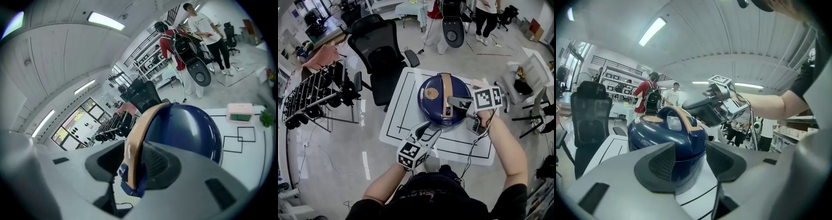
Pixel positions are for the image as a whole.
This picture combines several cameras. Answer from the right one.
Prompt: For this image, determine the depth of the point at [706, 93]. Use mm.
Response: Approx. 208 millimetres

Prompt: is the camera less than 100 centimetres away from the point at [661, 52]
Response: No

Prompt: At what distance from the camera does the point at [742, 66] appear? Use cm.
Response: Approx. 197.2 centimetres

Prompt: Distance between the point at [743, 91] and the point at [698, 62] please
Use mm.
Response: Approx. 3590 millimetres

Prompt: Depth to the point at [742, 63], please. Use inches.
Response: Approx. 71.4 inches

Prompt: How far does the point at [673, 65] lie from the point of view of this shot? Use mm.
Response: Approx. 2829 millimetres

